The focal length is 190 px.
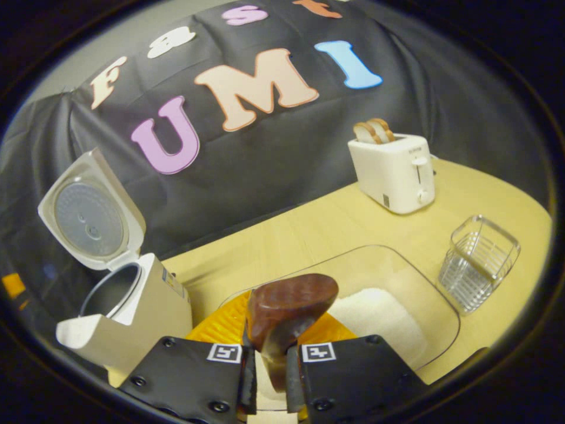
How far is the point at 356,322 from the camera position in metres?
0.196

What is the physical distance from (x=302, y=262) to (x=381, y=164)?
0.291 m

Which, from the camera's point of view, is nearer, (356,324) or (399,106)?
(356,324)

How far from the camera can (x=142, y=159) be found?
57.8 cm

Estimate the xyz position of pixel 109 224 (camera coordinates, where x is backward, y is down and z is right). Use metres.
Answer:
(-0.256, 0.024, -0.343)

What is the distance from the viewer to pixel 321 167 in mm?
664

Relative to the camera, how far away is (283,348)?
6.8cm

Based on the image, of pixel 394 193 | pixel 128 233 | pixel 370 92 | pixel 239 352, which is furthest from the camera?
pixel 370 92

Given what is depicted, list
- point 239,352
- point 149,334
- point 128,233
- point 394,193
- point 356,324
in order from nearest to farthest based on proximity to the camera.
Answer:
point 239,352 → point 149,334 → point 356,324 → point 128,233 → point 394,193

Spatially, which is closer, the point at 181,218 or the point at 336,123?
the point at 336,123

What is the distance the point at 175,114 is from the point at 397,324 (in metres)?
0.865

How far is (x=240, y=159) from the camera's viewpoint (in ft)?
2.072

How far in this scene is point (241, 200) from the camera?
27.46 inches

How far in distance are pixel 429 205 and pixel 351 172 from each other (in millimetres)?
370

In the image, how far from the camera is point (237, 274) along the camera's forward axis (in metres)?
0.411

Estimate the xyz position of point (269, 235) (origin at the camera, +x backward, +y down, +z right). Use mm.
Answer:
(-522, 76, -37)

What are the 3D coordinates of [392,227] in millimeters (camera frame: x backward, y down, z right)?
(-361, 35, 242)

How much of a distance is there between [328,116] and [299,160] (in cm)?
21.9

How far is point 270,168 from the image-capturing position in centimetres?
65.4

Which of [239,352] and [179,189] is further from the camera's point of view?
[179,189]

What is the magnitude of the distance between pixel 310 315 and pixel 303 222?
0.464 metres

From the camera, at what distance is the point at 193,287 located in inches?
16.01

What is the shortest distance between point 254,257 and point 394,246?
1.057ft
